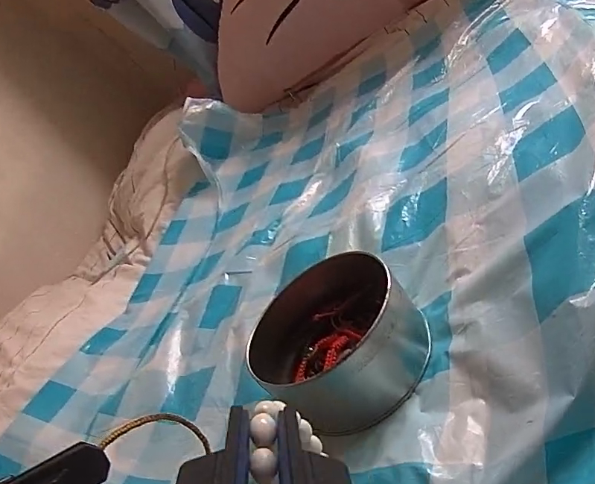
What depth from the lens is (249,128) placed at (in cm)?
86.2

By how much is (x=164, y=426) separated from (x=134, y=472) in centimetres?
4.9

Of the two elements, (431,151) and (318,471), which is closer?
(318,471)

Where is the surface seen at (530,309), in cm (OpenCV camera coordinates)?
(10.9, 2.8, 19.2)

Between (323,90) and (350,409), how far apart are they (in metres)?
0.737

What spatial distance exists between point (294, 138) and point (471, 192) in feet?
1.728

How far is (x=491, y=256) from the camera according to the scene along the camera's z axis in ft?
0.789

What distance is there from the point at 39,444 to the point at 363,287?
1.159 ft

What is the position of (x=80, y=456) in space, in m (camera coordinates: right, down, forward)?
(-0.092, 0.088, 0.162)

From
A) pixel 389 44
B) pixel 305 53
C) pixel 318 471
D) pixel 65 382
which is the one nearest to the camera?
pixel 318 471

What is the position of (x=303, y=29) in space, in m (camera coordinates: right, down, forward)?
(0.018, -0.419, 0.834)

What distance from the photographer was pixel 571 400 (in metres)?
0.148

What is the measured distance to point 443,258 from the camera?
276 mm

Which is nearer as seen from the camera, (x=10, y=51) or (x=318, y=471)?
(x=318, y=471)

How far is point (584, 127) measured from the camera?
229 millimetres

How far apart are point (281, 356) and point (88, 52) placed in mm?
1270

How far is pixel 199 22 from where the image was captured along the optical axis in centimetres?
96.5

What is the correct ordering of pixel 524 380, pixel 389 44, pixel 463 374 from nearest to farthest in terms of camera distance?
1. pixel 524 380
2. pixel 463 374
3. pixel 389 44

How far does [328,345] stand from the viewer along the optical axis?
26.9 cm

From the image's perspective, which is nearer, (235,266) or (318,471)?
(318,471)

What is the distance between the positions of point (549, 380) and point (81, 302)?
0.622m

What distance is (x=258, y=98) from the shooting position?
3.117 feet

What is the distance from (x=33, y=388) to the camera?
44.8 cm
